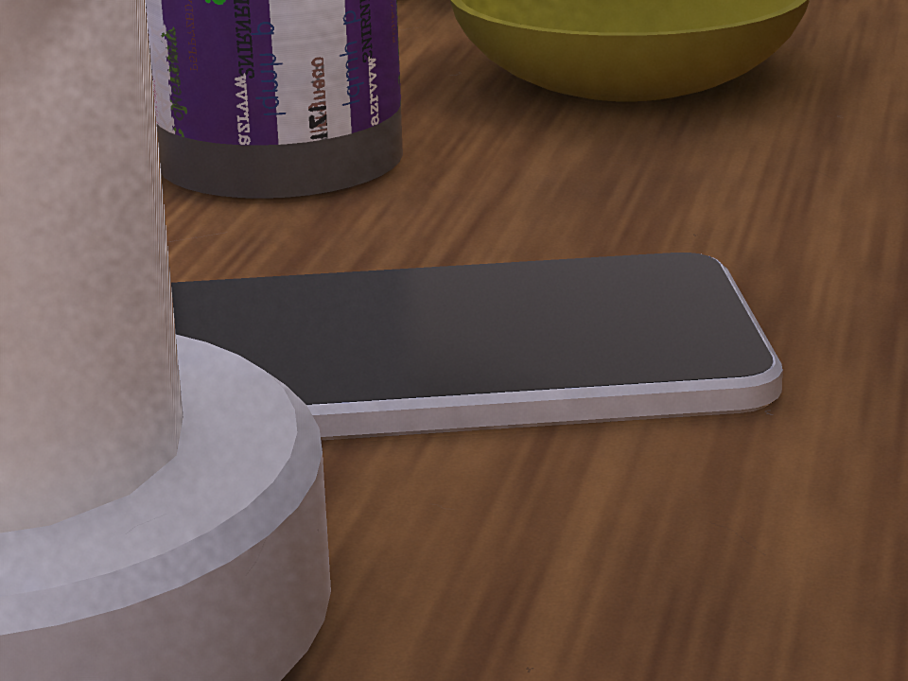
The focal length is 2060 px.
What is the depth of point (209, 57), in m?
0.541
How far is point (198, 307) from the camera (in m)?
0.468
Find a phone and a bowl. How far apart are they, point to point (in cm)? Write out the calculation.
Phone: at (496, 342), depth: about 44.5 cm
Bowl: at (628, 54), depth: about 59.3 cm
Difference across the image: about 9.3 cm
Depth difference = 59.3 - 44.5 = 14.8 cm
Straight-line distance = sqrt(difference across the image^2 + depth difference^2) = sqrt(9.3^2 + 14.8^2) = 17.5 cm
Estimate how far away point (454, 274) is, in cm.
48.2
